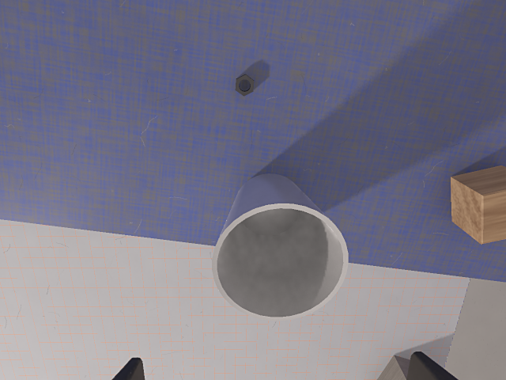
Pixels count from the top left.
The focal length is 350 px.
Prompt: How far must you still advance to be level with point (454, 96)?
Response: about 184 millimetres

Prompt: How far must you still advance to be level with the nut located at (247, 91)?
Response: about 175 millimetres

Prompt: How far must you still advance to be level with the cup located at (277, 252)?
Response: about 160 millimetres

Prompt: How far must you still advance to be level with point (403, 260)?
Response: about 188 millimetres

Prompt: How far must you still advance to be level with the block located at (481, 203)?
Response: about 146 millimetres

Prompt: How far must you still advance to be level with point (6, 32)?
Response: about 180 millimetres

